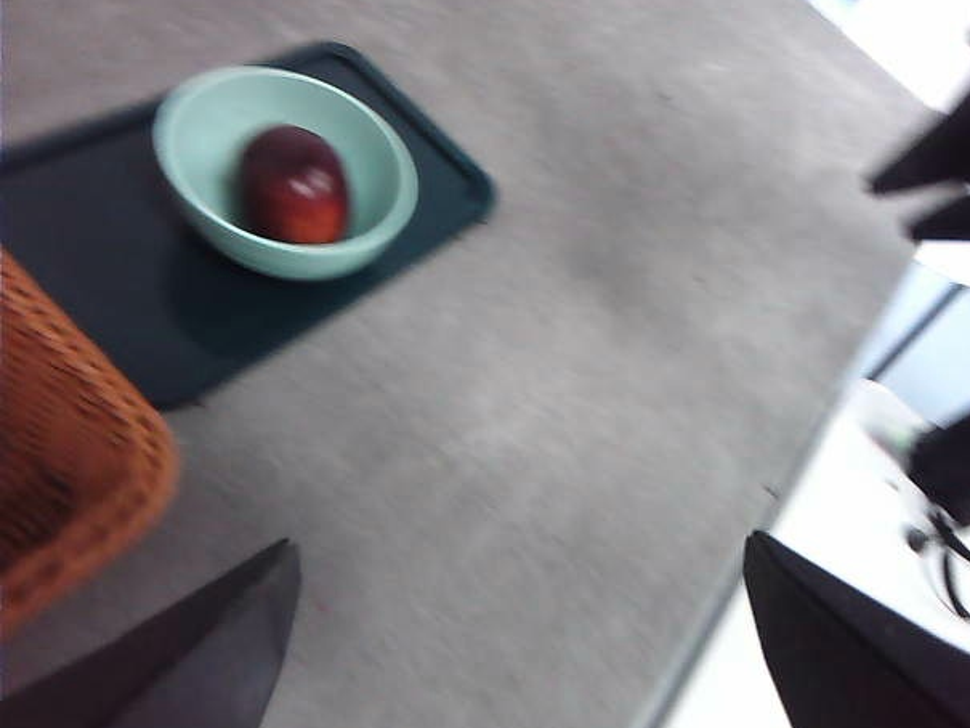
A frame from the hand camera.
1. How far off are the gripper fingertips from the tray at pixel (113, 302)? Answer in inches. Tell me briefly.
The tray sits 12.4 inches from the gripper's fingertips.
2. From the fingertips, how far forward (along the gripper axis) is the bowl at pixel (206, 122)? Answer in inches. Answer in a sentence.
In the pointing direction, the distance still to close between the jaws and the bowl is 11.5 inches.
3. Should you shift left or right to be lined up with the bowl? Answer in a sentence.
Relative to my fingers, the bowl is on my left.
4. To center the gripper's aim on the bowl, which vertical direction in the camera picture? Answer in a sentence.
To aim directly at the bowl, the end effector must shift, in its own camera frame, up.
